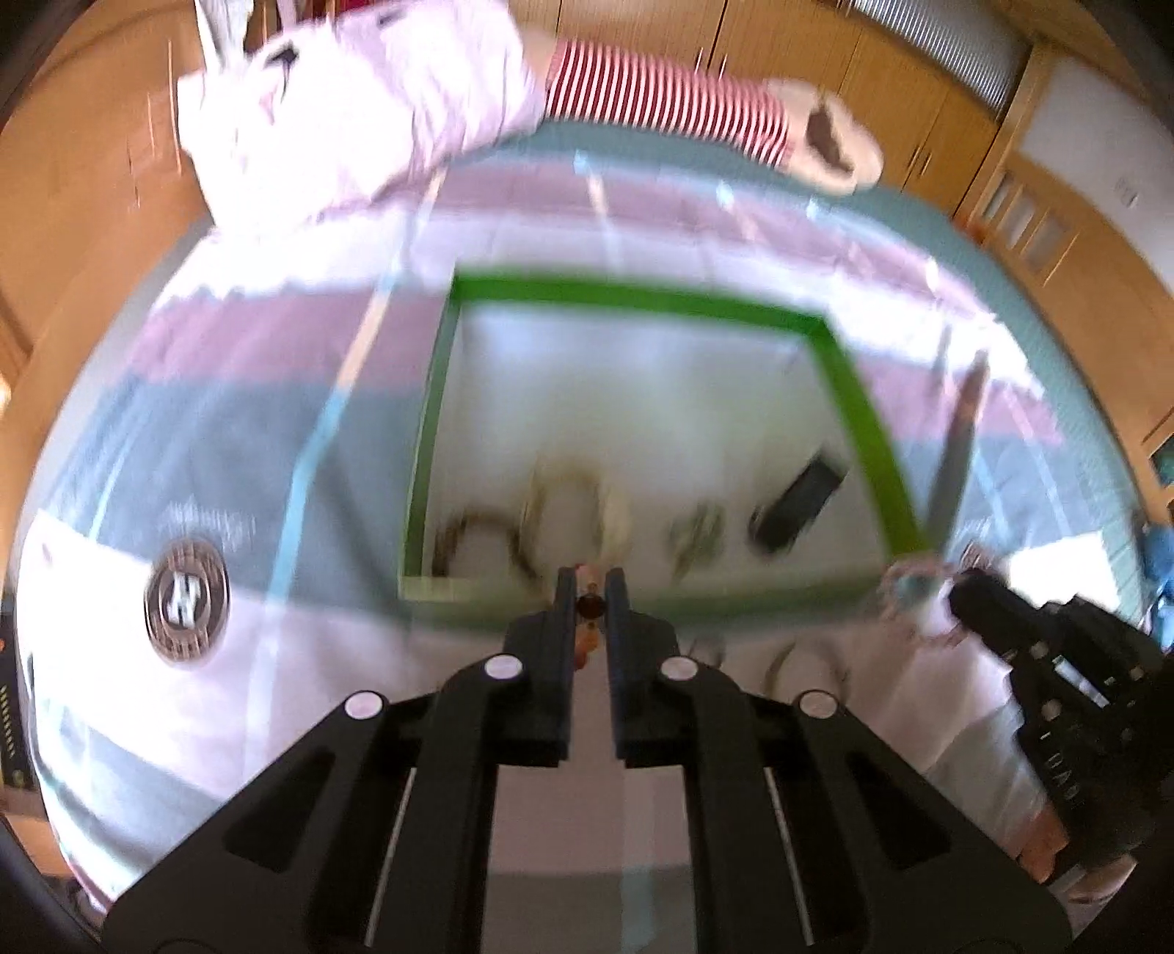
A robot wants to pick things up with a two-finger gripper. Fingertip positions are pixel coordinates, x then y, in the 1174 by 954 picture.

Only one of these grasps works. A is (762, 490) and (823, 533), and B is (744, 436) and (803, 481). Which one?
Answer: A

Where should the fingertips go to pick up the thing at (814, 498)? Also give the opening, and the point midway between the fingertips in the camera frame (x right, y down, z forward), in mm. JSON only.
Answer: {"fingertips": [[765, 484], [827, 525]], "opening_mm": 47, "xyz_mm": [124, 22, 245]}

